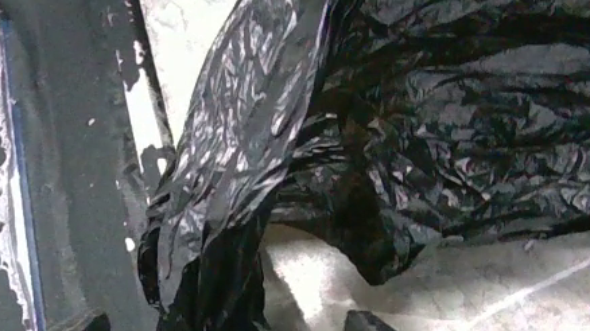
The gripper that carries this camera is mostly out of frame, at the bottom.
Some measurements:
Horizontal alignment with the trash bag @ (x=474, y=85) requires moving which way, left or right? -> Right.
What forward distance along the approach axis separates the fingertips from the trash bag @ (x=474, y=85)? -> ~0.037 m.
